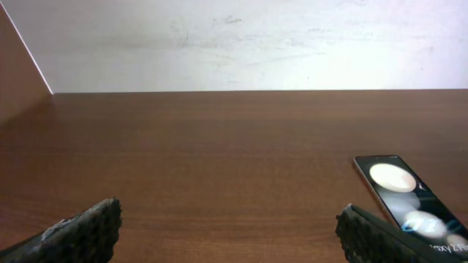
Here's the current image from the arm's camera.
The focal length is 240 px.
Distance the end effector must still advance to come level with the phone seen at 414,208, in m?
Close to 0.145 m.
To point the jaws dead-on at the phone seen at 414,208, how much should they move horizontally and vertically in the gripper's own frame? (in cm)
It's 21.9 cm right and 13.7 cm down in the gripper's frame.
